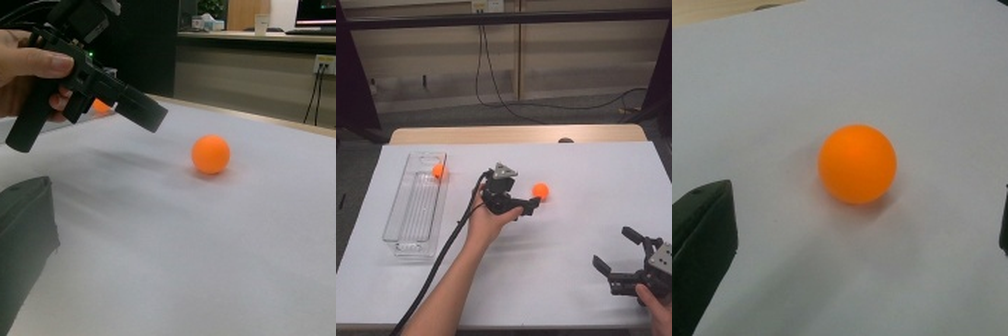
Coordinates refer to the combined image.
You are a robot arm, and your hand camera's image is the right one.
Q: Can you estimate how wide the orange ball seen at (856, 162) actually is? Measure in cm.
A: 3.8 cm
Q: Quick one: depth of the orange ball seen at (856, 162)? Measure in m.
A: Around 0.147 m.
